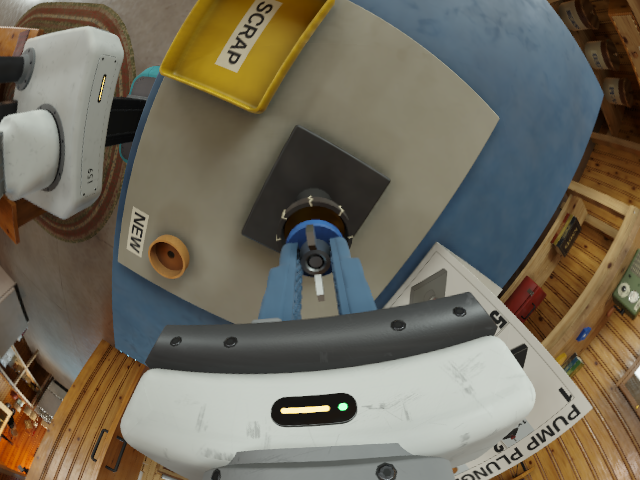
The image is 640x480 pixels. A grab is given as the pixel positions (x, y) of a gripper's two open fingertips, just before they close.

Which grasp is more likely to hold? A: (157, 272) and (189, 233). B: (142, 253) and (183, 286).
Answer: A

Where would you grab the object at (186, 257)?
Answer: [[151, 232], [191, 275]]

